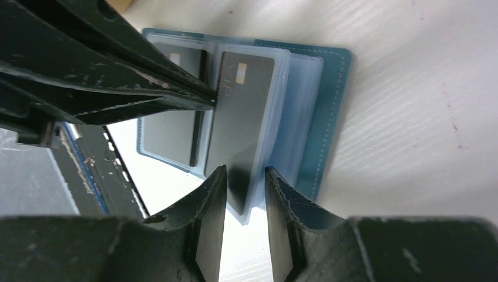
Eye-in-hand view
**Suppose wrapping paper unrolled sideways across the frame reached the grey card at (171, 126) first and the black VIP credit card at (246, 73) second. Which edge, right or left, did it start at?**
Left

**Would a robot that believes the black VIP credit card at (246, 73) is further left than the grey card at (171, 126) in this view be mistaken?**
Yes

